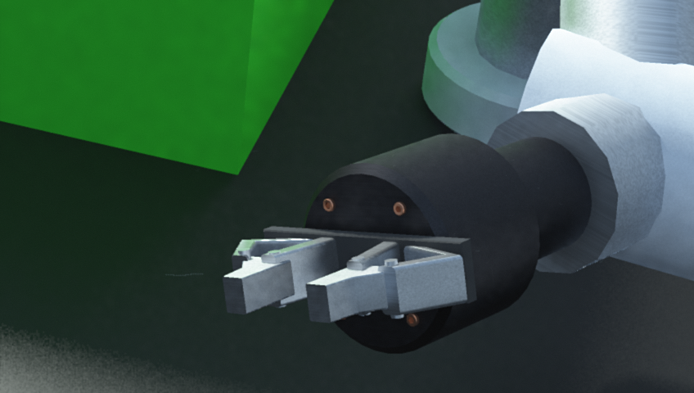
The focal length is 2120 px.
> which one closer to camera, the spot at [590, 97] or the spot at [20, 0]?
The spot at [590, 97].
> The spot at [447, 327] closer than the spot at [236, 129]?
Yes.
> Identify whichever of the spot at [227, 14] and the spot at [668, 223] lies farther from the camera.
The spot at [227, 14].
